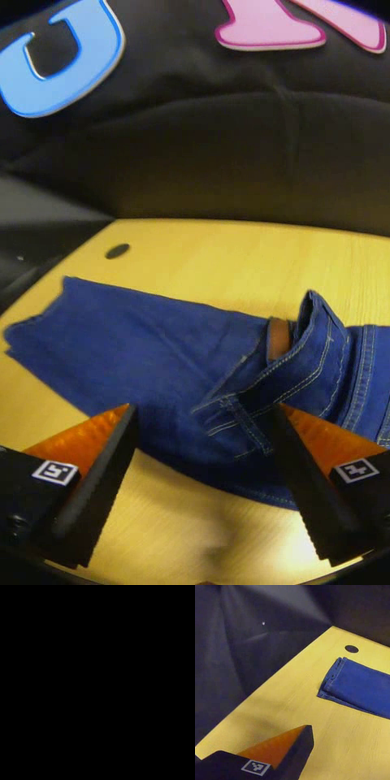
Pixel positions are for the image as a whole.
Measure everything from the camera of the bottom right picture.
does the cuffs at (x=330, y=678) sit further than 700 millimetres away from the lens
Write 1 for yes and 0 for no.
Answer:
0
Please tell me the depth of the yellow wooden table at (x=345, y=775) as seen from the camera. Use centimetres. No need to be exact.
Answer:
27
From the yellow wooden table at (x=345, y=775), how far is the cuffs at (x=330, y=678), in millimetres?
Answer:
279
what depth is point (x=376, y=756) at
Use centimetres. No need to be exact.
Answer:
29
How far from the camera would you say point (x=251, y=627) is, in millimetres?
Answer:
616
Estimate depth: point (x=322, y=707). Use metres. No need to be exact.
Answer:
0.38
